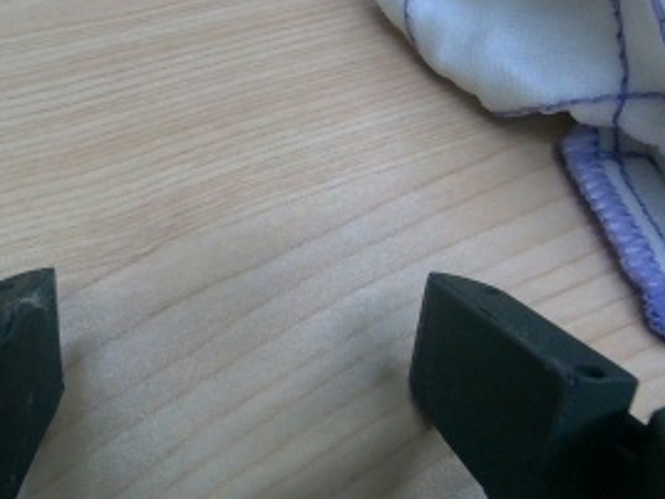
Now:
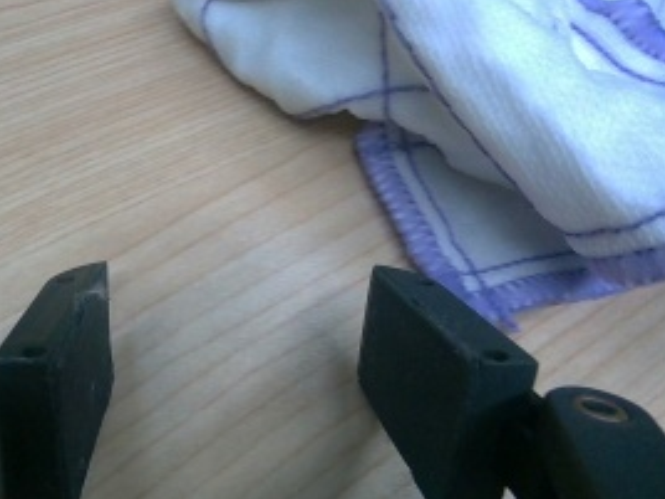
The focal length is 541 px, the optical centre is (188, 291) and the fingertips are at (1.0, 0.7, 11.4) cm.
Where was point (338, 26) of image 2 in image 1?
[567, 23]
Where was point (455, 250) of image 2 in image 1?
out of view
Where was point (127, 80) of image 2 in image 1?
[318, 61]
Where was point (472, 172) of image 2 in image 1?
out of view
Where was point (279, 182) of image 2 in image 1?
[478, 179]
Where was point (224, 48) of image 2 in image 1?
[426, 36]
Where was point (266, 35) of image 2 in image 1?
[480, 27]
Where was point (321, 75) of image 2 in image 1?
[545, 73]
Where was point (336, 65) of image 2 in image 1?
[564, 64]
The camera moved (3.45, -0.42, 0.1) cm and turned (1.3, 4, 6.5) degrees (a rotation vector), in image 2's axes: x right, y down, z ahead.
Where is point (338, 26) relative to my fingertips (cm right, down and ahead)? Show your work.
Match in image 1: (567, 23)
Lens distortion: small
Corrected for the turn = (567, 23) rotated by (-1.3, -4, -6.5) degrees = (480, 12)
Shift in x = 480 - 338 = 142 px
Pixels from centre = 480 - 188 = 292 px
Depth = (focal length × move right - pixels from centre × move ahead) / shift = (541 × 3.45 - 292 × 0.1) / 142 = (1866.45 - 29.2) / 142 = 1837.25 / 142 = 12.9 cm
Right of the camera = (x - centre x) × depth / focal length = (338 - 188) × 12.9 / 541 = 3.6 cm
Down from the camera = (y - centre y) × depth / focal length = (26 - 291) × 12.9 / 541 = -6.3 cm
Offset = (right, down, depth) - fingertips = (3.6, -6.3, 12.9) - (1.0, 0.7, 11.4) = (2.6, -7.0, 1.5) cm
Would the fingertips close on that exact spot? no
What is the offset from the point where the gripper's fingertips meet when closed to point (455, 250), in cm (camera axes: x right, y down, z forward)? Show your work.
Match in image 1: out of view, so can't triangulate
Depth ≈ 12.0 cm
Right of the camera = (x - centre x) × depth / focal length = (455 - 188) × 12.0 / 541 = 5.9 cm
Down from the camera = (y - centre y) × depth / focal length = (250 - 291) × 12.0 / 541 = -0.9 cm
Offset = (right, down, depth) - fingertips = (5.9, -0.9, 12.0) - (1.0, 0.7, 11.4) = (4.9, -1.6, 0.6) cm
Would the fingertips close on that exact spot? maybe
